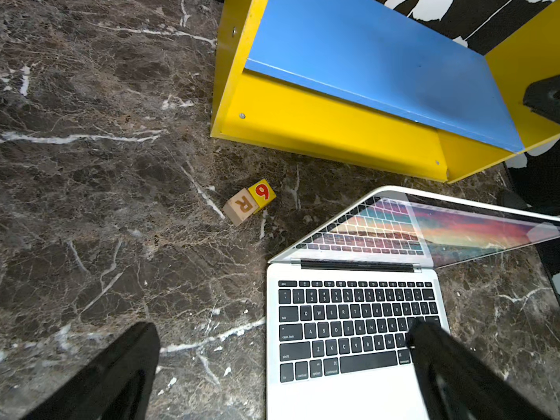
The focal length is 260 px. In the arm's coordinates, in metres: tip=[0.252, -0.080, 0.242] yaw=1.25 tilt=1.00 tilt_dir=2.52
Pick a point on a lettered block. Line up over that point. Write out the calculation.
Lettered block: at (248, 202)
Going straight down, the gripper lands at: (195, 328)
Error right in the picture ≈ 0.040 m
Error up in the picture ≈ 0.129 m
Picture right, in the arm's axes = (cos(yaw), sin(yaw)) = (cos(1.25), sin(1.25)) = (0.315, 0.949)
Picture up, in the arm's axes = (-sin(yaw), cos(yaw)) = (-0.949, 0.315)
Move = error right × picture right + error up × picture up = 0.040 × (0.315, 0.949) + 0.129 × (-0.949, 0.315) = (-0.110, 0.079) m
Goal = tip + move = (0.252, -0.080) + (-0.110, 0.079) = (0.142, -0.001) m
Distance to move = √((-0.110)² + 0.079²) = 0.135 m
Lined up before the move (within 0.02 m)? 0.135 ≥ 0.02, so no
